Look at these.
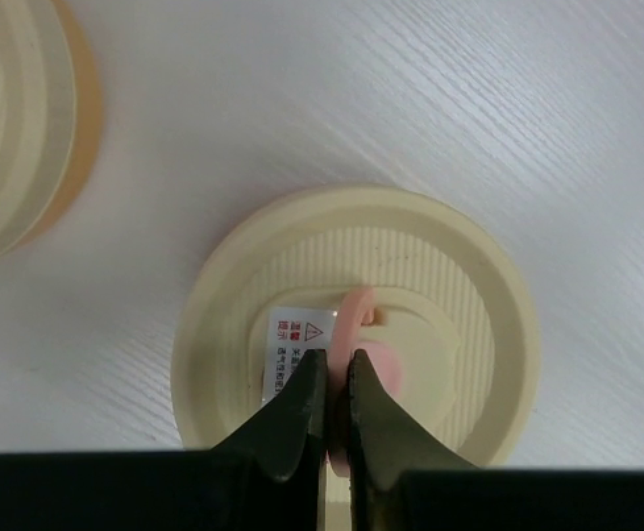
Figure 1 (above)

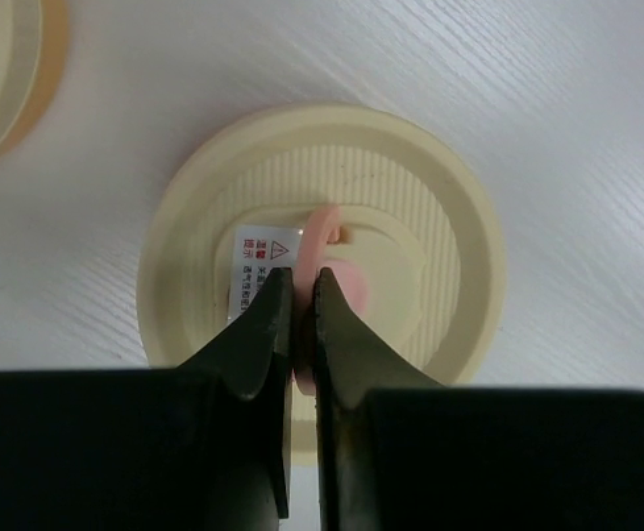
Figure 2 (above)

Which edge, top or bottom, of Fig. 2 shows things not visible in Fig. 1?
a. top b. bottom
b.
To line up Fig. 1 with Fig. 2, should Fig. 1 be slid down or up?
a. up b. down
a.
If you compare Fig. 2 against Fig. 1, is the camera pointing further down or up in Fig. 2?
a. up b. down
b.
